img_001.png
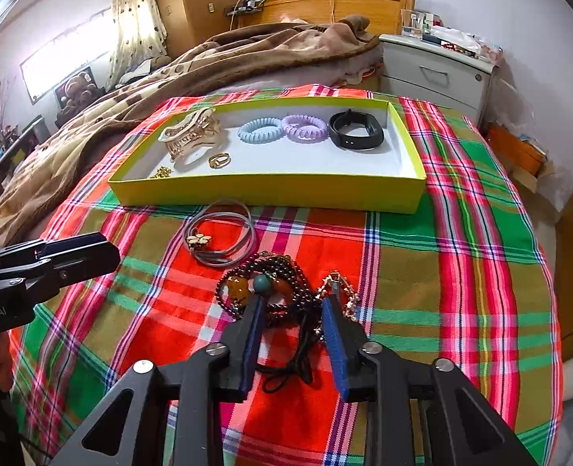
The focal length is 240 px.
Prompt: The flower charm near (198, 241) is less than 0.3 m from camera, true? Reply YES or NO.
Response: YES

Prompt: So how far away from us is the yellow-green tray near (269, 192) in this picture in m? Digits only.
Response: 0.171

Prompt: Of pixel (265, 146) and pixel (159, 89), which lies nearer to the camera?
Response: pixel (265, 146)

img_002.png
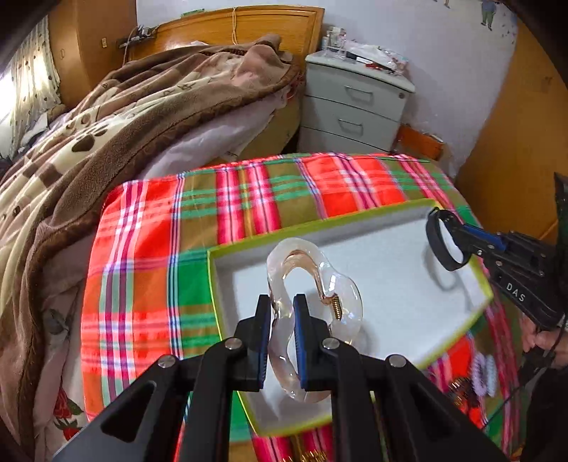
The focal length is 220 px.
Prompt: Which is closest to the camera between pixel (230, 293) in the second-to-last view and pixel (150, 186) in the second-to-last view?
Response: pixel (230, 293) in the second-to-last view

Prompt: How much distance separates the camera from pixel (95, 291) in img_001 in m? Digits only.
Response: 0.152

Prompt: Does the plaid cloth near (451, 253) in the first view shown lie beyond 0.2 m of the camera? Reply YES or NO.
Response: NO

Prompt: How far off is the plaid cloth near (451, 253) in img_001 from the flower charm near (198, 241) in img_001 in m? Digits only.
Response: 0.172

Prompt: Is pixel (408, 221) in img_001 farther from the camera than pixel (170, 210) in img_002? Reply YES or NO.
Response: NO

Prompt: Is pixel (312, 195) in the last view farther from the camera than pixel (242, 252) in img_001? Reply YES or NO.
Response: YES

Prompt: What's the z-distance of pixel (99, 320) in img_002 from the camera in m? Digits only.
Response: 0.154

